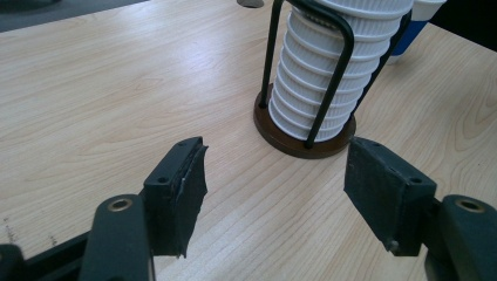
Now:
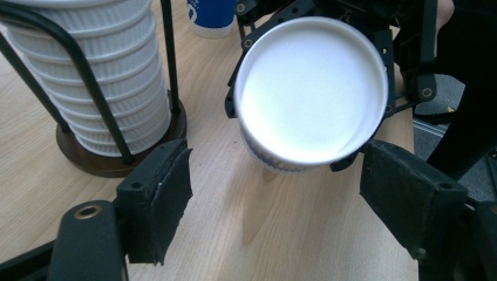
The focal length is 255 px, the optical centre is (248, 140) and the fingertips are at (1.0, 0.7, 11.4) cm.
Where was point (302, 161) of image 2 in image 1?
out of view
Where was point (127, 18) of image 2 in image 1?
[387, 32]
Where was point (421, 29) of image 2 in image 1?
out of view
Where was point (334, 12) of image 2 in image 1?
out of view
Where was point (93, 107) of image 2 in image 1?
[320, 94]
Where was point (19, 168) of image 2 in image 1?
[224, 123]
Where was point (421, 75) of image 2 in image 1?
out of view
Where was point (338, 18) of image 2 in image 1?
out of view
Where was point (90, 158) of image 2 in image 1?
[277, 133]
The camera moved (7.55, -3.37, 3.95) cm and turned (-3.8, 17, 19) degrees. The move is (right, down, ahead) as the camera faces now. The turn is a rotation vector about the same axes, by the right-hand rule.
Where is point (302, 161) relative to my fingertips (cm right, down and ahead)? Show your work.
Match in image 1: out of view, so can't triangulate
Estimated depth: about 10.2 cm
Right of the camera = (x - centre x) * depth / focal length = (302 - 248) * 10.2 / 255 = 2.2 cm
Down from the camera = (y - centre y) * depth / focal length = (161 - 140) * 10.2 / 255 = 0.8 cm
Offset = (right, down, depth) - fingertips = (2.2, 0.8, 10.2) - (1.0, 0.7, 11.4) = (1.2, 0.1, -1.2) cm
Would the fingertips close on that exact spot? yes
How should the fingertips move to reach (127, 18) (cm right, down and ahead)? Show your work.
Match in image 1: (387, 32)
Lens distortion: small
With the camera's turn undone = (387, 32) rotated by (3.8, -17, -19) degrees = (263, -4)
Shift in x = 263 - 127 = 136 px
Pixels from centre = 263 - 248 = 15 px
Depth = (focal length * move right - pixels from centre * move ahead) / shift = (255 * 7.55 - 15 * 3.95) / 136 = (1925.25 - 59.25) / 136 = 1866 / 136 = 13.7 cm
Right of the camera: about -6.7 cm
Down from the camera: about -6.7 cm
Offset = (right, down, depth) - fingertips = (-6.7, -6.7, 13.7) - (1.0, 0.7, 11.4) = (-7.7, -7.4, 2.3) cm
Would the fingertips close on that exact spot? no
